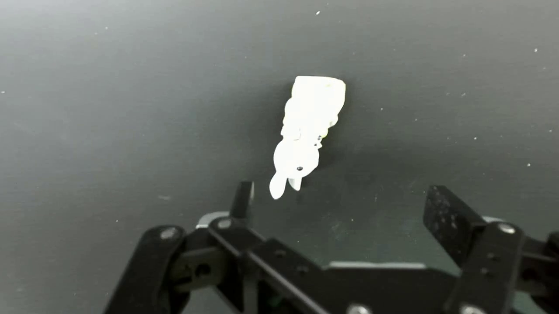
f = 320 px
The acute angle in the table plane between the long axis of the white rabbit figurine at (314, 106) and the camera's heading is 19 deg.
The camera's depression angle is 64 deg.
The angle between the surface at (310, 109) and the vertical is 63 deg.
